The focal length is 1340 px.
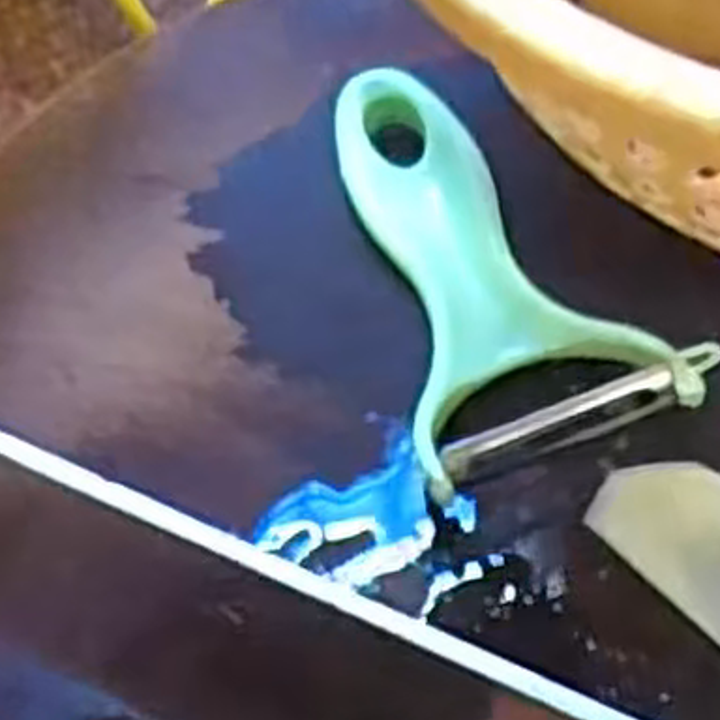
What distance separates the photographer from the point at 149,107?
1.190 ft

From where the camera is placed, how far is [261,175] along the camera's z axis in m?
0.341

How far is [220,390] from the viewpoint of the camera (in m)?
0.302

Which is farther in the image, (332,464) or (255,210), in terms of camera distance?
(255,210)

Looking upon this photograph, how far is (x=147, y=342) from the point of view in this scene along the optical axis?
31.2 centimetres

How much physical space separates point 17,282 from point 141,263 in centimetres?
2.9

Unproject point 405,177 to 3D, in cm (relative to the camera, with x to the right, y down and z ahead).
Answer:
(1.1, -4.4, 32.2)

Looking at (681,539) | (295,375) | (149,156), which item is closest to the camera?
(681,539)

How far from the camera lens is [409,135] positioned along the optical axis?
335 mm

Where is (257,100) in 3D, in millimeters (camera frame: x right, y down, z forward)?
(-26, -68, 360)

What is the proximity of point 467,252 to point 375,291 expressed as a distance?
24mm

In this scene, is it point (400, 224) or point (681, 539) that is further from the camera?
point (400, 224)

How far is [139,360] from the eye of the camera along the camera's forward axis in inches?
12.15

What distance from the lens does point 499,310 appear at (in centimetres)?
29.6

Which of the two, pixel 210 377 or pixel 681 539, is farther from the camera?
pixel 210 377

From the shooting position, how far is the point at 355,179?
1.057ft

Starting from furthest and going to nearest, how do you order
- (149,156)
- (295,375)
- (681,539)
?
1. (149,156)
2. (295,375)
3. (681,539)

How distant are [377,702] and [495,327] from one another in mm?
86

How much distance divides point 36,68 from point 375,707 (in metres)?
0.264

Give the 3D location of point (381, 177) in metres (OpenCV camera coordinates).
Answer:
(0.005, -0.044, 0.322)

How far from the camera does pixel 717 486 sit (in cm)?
26.9

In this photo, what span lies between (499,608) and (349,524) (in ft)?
0.120

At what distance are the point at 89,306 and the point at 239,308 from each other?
3.4 cm
